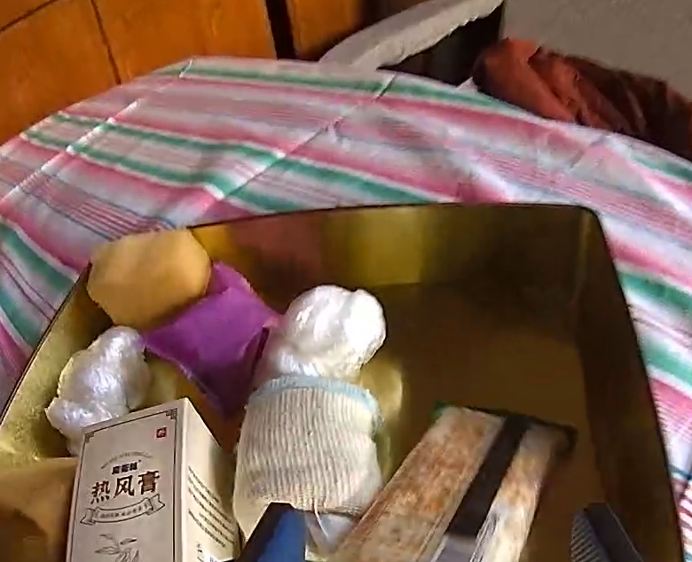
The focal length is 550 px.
| dist the surface at (223, 403) to the surface at (216, 251) | 88 mm |
| larger camera distance the surface at (221, 539) or the surface at (425, 42) | The surface at (425, 42) |
| measured depth of the white carton near (130, 528) | 160 mm |
| the white carton near (130, 528) to the surface at (529, 382) dist | 178 mm |
| true distance the surface at (221, 539) to the surface at (331, 43) | 1250 mm |
| camera range to the surface at (529, 382) | 234 mm |
| closer: the surface at (223, 403) or the surface at (300, 26) | The surface at (223, 403) |
| distance from the surface at (300, 26) to the surface at (425, 42) | 506 mm |
